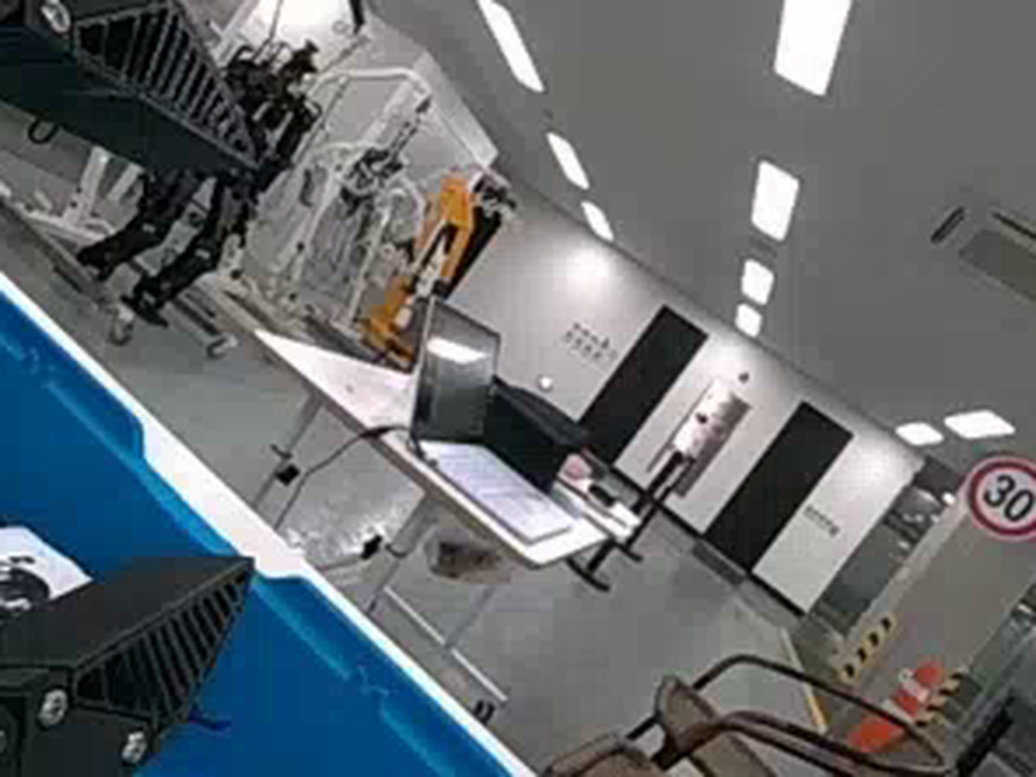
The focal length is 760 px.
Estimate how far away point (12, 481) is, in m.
0.285
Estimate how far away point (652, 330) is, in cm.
846.0
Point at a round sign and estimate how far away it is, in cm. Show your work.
Location: (1013, 502)
Edges: (1009, 460), (1009, 537)
Size in the image = 537 - 460 = 77 px
Real size ~ 42.5 cm
Depth = focal length * real size / size in the image = 760 * 42.5 / 77 = 419.5 cm
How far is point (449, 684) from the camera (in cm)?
211.4
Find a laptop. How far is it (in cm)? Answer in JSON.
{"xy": [491, 488], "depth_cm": 123.7}
